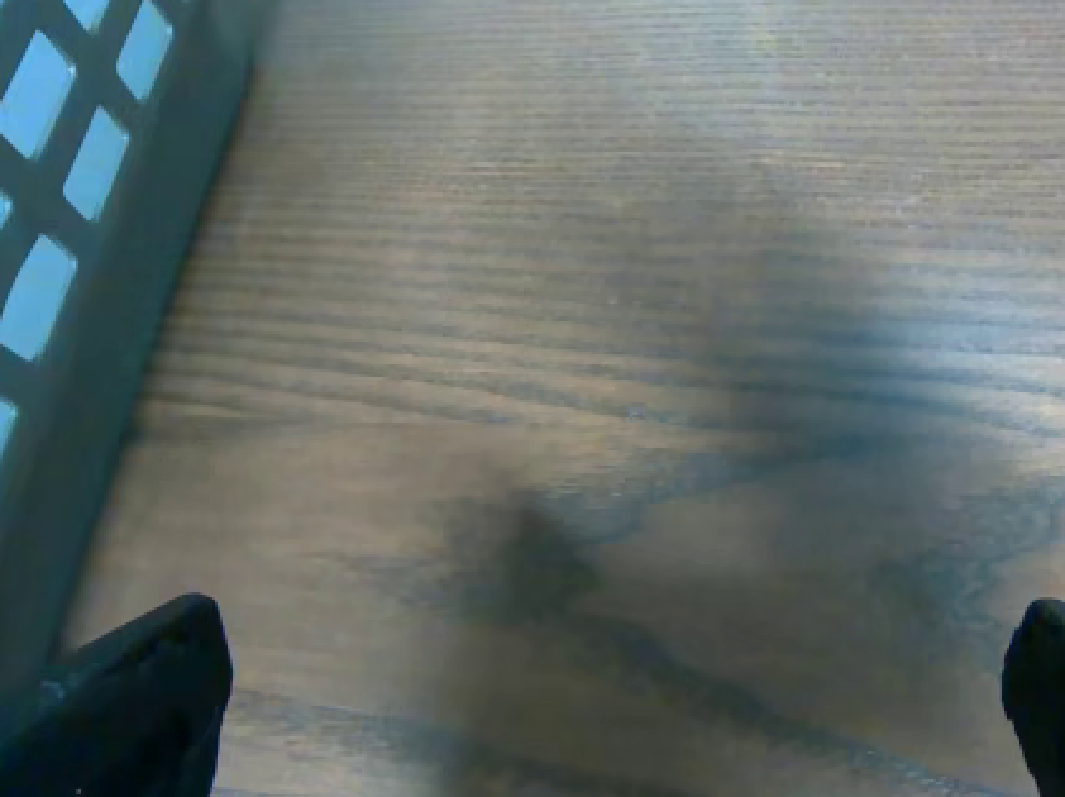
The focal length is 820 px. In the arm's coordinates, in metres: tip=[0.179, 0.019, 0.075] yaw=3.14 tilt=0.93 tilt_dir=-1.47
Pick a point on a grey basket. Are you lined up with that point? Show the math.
Grey basket: pixel (24, 59)
Going straight down, the gripper lands at: (656, 696)
Offset right in the image ~ -0.118 m
Offset up in the image ~ 0.113 m
Image right, in the arm's axes = (cos(yaw), sin(yaw)) = (cos(3.14), sin(3.14)) = (-1.000, 0.002)
Image up, in the arm's axes = (-sin(yaw), cos(yaw)) = (-0.002, -1.000)
Move = offset right * image right + offset up * image up = -0.118 * (-1.000, 0.002) + 0.113 * (-0.002, -1.000) = (0.118, -0.113) m
Goal = tip + move = (0.179, 0.019) + (0.118, -0.113) = (0.297, -0.094) m
Distance to move = sqrt(0.118**2 + (-0.113)**2) = 0.163 m
Lined up (within 0.02 m)? 0.163 >= 0.02, so no
